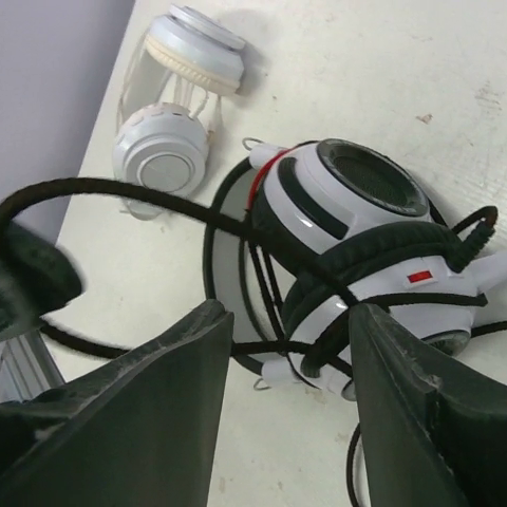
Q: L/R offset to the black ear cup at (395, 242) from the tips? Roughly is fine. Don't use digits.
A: right forty-four millimetres
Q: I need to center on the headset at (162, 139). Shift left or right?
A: left
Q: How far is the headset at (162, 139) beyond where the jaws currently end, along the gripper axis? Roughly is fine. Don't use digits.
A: two hundred twenty-five millimetres
